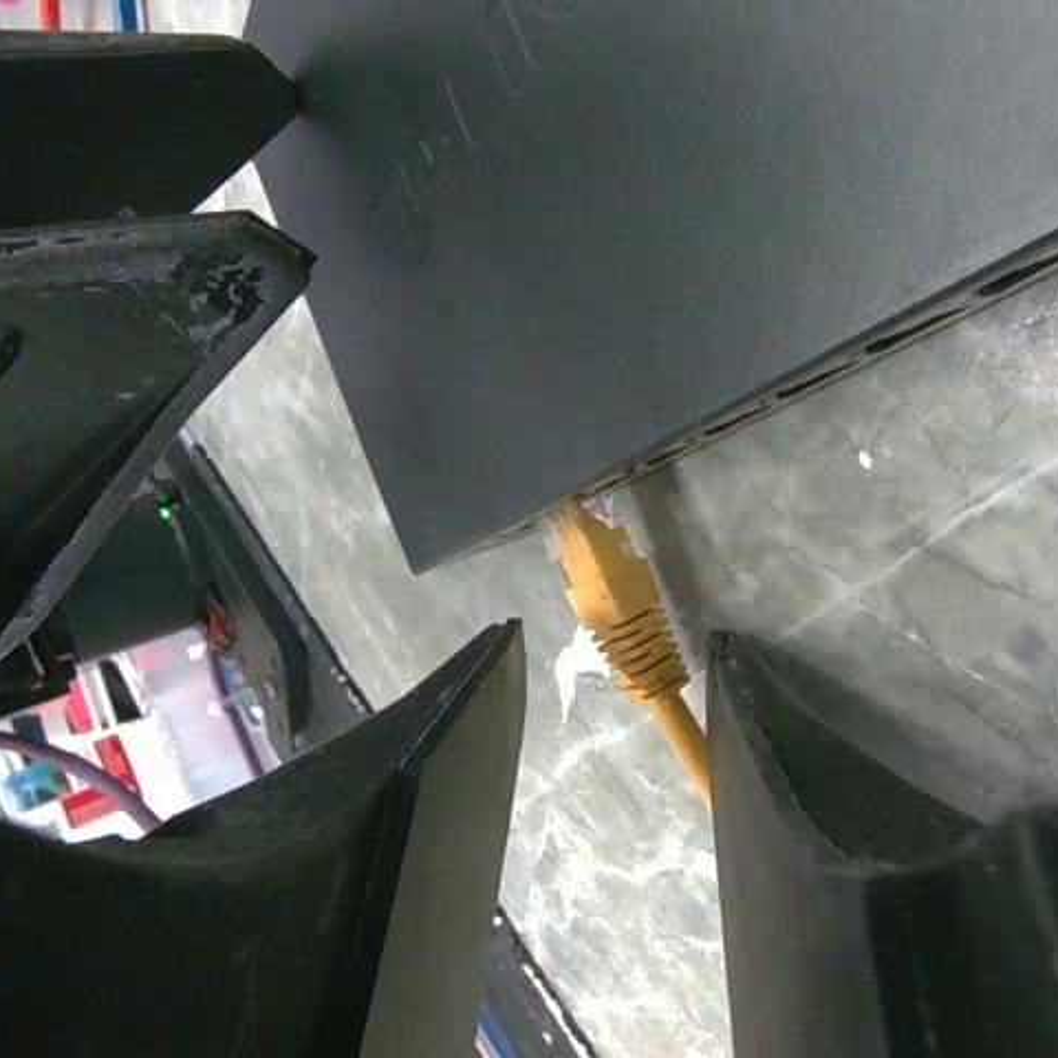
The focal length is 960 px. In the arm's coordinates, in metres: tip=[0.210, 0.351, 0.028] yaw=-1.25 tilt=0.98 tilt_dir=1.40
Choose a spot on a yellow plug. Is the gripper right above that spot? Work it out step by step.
Yellow plug: at (613, 596)
Where the gripper would land: (610, 644)
Gap right in the picture: about 0.001 m
Gap up in the picture: about 0.010 m
Picture right, in the arm's axes = (cos(yaw), sin(yaw)) = (cos(-1.25), sin(-1.25)) = (0.315, -0.949)
Picture up, in the arm's axes = (-sin(yaw), cos(yaw)) = (0.949, 0.315)
Move = gap right * picture right + gap up * picture up = 0.001 * (0.315, -0.949) + 0.010 * (0.949, 0.315) = (0.010, 0.002) m
Goal = tip + move = (0.210, 0.351) + (0.010, 0.002) = (0.220, 0.353) m
Length of the move = sqrt(0.010^2 + 0.002^2) = 0.010 m
Lined up (within 0.02 m)? 0.010 < 0.02, so yes
